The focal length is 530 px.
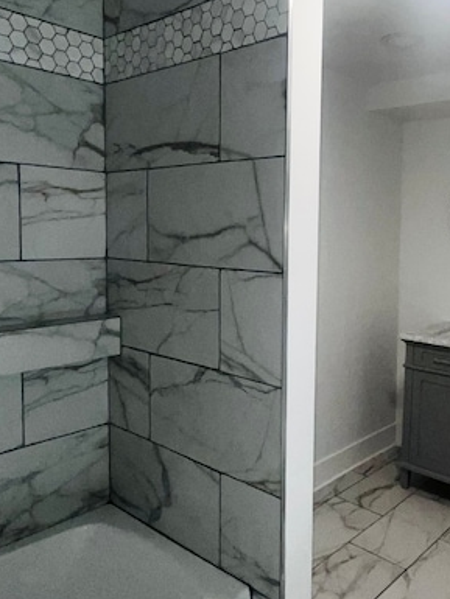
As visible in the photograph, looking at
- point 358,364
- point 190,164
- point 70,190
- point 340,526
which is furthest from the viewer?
point 358,364

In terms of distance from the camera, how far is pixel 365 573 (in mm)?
2353

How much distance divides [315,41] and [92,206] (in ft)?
3.38

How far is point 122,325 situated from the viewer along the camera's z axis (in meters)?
2.06

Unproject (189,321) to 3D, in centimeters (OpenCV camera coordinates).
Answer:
(-10, 6, 178)

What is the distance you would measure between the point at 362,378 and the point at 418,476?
0.67m

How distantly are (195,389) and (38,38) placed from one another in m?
1.29

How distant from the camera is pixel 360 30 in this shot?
219cm

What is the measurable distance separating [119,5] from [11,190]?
0.76 m

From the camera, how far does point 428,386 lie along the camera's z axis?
283 cm

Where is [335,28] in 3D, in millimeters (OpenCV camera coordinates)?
(486, -1181, 2203)

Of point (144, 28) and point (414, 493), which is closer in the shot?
point (144, 28)

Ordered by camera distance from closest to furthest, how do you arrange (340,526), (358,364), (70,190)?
(70,190) < (340,526) < (358,364)

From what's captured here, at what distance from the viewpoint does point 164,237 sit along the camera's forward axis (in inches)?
72.6

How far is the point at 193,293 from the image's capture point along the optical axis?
1753 mm

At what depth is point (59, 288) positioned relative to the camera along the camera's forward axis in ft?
6.68

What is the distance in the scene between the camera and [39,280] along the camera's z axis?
1.99 meters

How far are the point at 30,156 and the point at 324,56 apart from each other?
1.52 meters

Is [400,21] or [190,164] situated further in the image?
[400,21]

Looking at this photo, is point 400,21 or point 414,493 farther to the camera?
point 414,493

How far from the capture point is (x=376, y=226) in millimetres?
3247

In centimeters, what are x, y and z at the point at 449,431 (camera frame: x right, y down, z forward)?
(123, 72, 277)

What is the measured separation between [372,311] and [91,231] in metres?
1.94
